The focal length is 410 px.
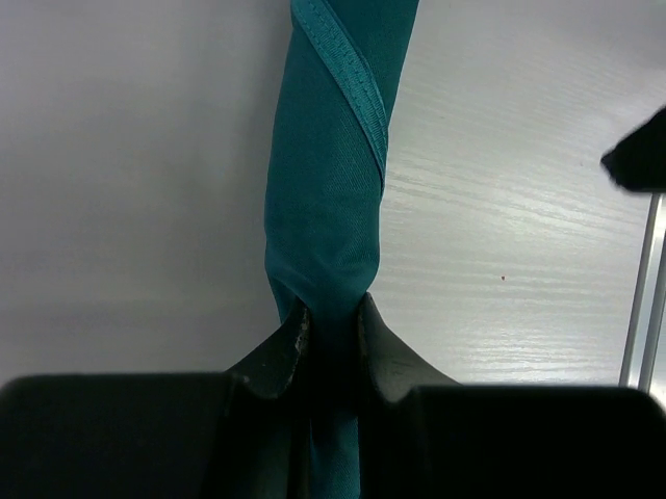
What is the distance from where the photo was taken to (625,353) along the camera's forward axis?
22.4 centimetres

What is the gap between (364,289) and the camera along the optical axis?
0.445 feet

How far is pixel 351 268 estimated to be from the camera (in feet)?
0.423

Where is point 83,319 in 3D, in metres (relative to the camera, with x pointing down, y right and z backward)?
(0.023, -0.085, -0.134)

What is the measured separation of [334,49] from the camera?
0.122 metres

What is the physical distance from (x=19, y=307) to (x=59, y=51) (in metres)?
0.081

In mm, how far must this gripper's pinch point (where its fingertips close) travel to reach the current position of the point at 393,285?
34

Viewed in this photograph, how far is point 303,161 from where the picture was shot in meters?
0.125

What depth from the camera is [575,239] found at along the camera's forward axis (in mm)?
204

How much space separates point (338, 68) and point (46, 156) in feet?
0.313

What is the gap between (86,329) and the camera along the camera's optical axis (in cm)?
13.4

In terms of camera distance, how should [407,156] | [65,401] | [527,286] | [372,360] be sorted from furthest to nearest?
[527,286], [407,156], [372,360], [65,401]

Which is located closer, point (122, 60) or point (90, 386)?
point (90, 386)

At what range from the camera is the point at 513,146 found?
0.186 meters

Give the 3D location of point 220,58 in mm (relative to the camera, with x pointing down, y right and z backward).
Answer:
(-67, -41, -141)

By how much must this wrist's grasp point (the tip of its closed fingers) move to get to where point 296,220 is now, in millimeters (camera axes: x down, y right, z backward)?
(-28, -11, 24)

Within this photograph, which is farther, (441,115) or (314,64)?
(441,115)

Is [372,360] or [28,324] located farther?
[28,324]

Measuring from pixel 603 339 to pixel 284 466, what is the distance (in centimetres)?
21.8

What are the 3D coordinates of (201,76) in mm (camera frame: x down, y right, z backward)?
(-60, -47, -140)

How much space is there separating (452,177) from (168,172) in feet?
0.375

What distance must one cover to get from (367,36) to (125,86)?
0.080 meters

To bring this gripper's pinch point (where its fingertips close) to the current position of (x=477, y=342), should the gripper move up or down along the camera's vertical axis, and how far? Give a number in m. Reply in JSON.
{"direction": "down", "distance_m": 0.024}

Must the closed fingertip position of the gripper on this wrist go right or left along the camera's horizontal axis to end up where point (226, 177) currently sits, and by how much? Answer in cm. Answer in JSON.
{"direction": "left", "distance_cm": 3.8}

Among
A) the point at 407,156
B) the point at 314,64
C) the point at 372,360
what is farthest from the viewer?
the point at 407,156

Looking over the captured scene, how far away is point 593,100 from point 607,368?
142 mm

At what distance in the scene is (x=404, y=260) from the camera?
0.172 m
